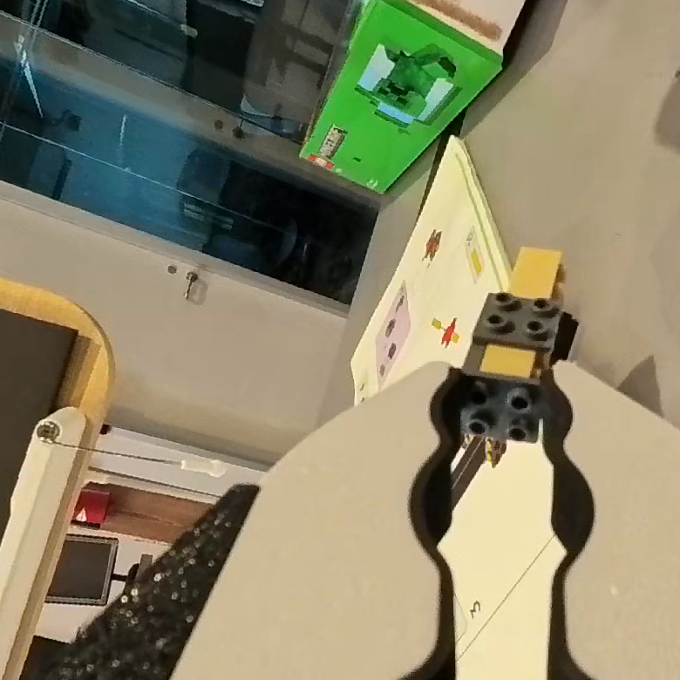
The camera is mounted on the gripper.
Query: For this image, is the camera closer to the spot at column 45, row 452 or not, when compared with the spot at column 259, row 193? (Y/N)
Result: Y
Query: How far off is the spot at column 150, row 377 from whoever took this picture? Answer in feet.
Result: 12.6 ft
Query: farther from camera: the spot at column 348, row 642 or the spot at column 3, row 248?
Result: the spot at column 3, row 248
